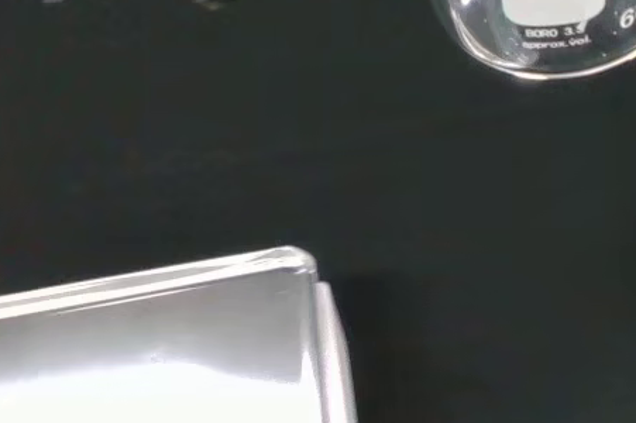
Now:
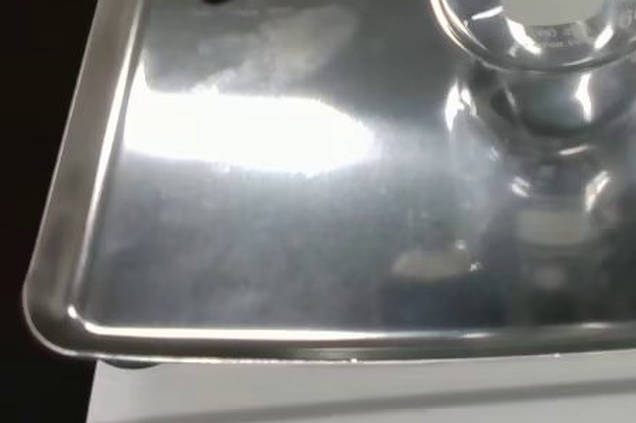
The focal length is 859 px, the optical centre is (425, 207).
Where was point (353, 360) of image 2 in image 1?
out of view
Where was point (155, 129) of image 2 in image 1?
out of view
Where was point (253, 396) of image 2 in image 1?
out of view
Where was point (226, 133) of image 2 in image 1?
out of view
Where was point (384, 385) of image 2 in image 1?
out of view
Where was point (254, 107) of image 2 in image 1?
out of view
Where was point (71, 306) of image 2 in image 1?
out of view
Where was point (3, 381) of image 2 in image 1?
out of view
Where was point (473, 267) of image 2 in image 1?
out of view
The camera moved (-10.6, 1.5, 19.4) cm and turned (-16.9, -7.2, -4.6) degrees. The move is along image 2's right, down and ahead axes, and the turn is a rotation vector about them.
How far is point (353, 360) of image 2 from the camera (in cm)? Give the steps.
Match in image 1: out of view, so can't triangulate
Estimated depth ≈ 14.3 cm
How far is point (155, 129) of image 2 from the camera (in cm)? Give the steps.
Match in image 1: out of view, so can't triangulate
Estimated depth ≈ 18.0 cm
